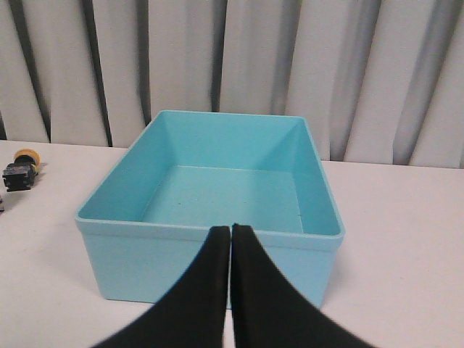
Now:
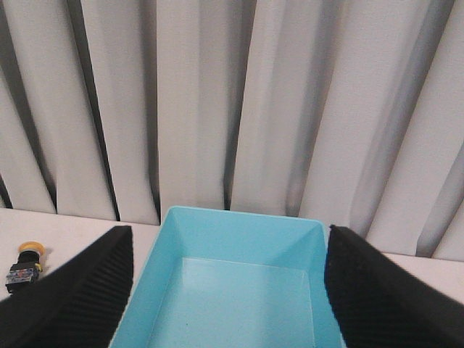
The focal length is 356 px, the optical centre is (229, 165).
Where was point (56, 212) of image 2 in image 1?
[49, 142]
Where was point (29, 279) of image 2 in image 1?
[25, 173]
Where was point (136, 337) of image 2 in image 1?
[132, 195]
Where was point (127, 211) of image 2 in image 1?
[119, 136]
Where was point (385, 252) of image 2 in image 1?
[365, 162]
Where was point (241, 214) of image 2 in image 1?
[228, 114]
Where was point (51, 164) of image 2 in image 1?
[46, 87]
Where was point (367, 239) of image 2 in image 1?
[347, 150]
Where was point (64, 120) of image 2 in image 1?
[60, 32]
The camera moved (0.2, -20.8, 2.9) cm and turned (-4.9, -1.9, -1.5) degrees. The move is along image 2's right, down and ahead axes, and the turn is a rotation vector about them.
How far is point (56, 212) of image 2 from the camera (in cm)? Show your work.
Same point in image 1: (49, 142)
Lens distortion: small
Without the rotation = (49, 142) rotated by (4.9, 1.9, 1.5) degrees = (63, 107)
Parallax in y = 107 - 212 = -105 px
Pixels from centre = 107 - 165 = -58 px
Depth = (focal length * move down - pixels from centre * move ahead) / parallax = (356 * (-20.8) - (-58) * 2.9) / (-105) = (-7404.8 - (-168.2)) / (-105) = -7236.6 / (-105) = 68.9 cm
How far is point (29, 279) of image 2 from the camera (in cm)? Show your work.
Same point in image 1: (25, 173)
Lens distortion: small
Without the rotation = (25, 173) rotated by (4.9, 1.9, 1.5) degrees = (40, 138)
Parallax in y = 138 - 279 = -141 px
Pixels from centre = 138 - 165 = -27 px
Depth = (focal length * move down - pixels from centre * move ahead) / parallax = (356 * (-20.8) - (-27) * 2.9) / (-141) = (-7404.8 - (-78.3)) / (-141) = -7326.5 / (-141) = 52.0 cm
